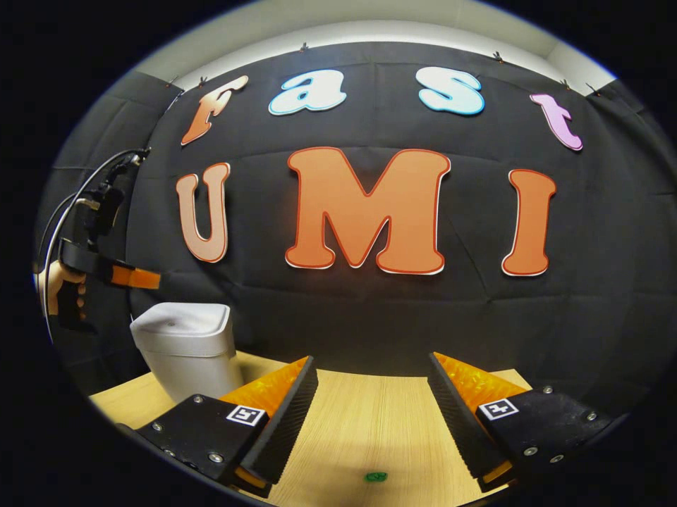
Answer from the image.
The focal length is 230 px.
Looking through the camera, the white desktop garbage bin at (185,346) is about 29cm away.
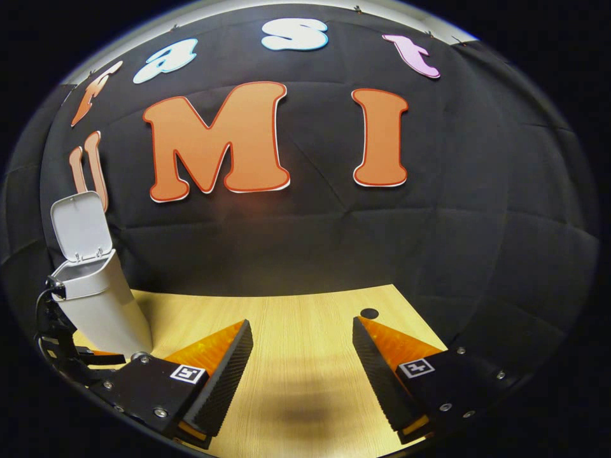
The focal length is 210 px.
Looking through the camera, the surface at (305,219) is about 56cm away.
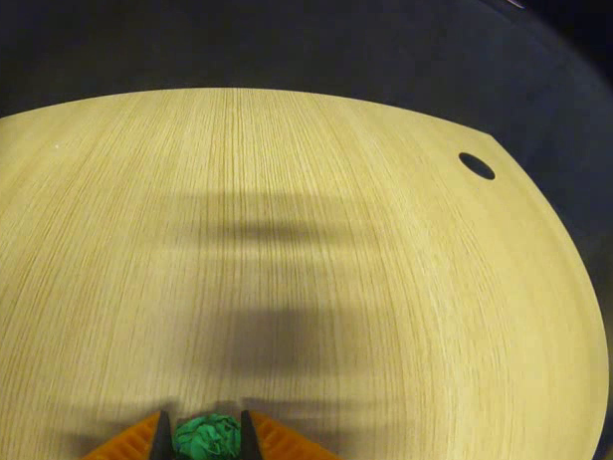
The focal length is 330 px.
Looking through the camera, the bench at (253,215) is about 23cm away.
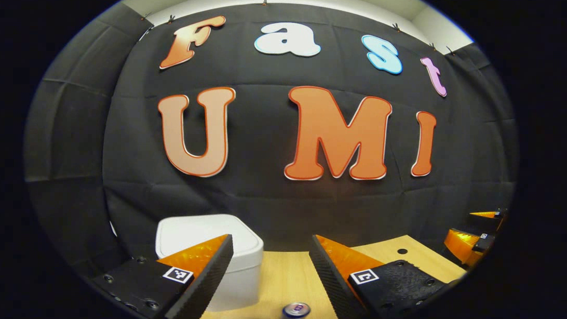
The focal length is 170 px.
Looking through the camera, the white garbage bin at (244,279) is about 26cm away.
